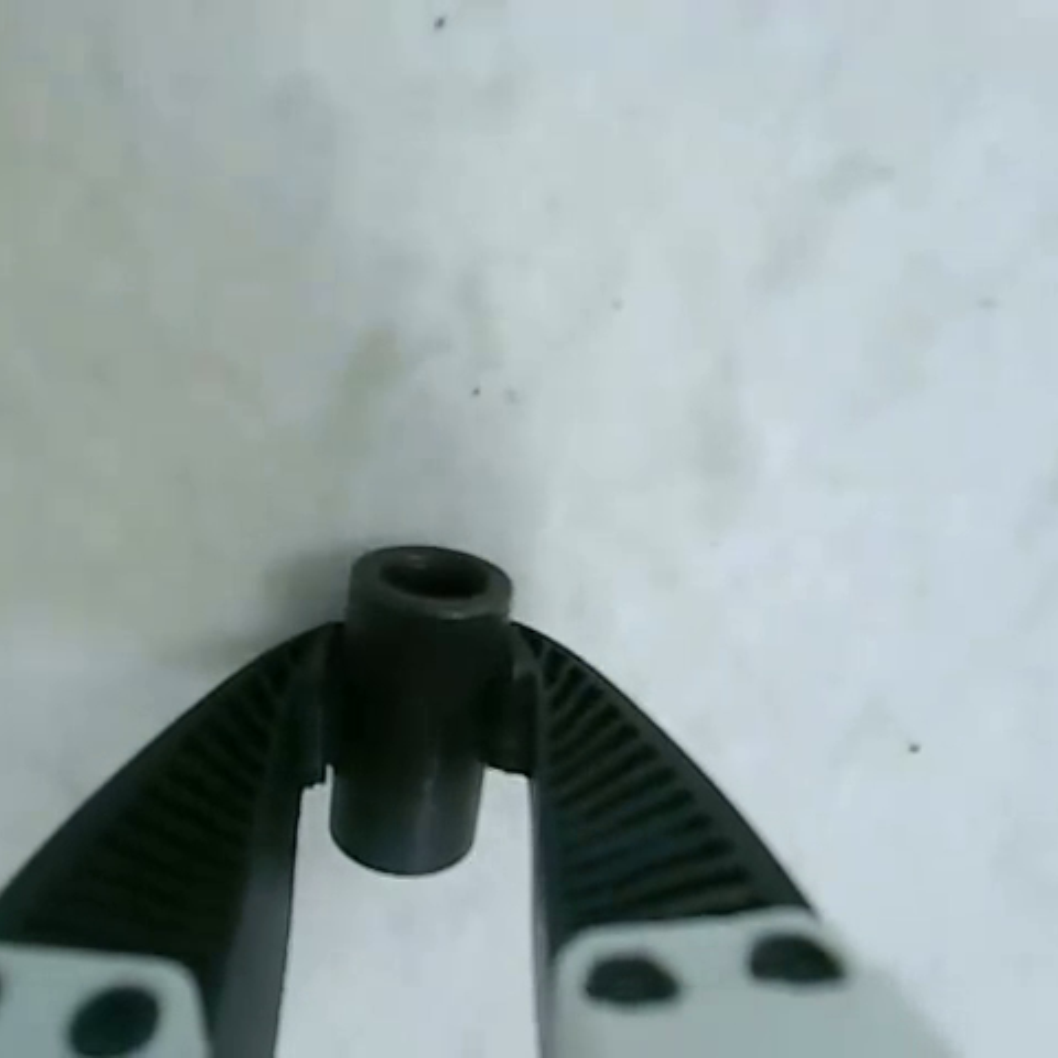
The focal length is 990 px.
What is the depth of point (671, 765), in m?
0.104
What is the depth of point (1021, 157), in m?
0.127
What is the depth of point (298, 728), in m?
0.115
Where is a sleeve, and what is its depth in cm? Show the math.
Position in the image: (426, 708)
Edge pixels: (387, 872), (444, 548)
Size in pixels = sqrt((444 - 387)**2 + (872 - 548)**2) = 329 px
Physical size ~ 4.3 cm
Depth = focal length * physical size / size in pixels = 990 * 4.3 / 329 = 12.9 cm
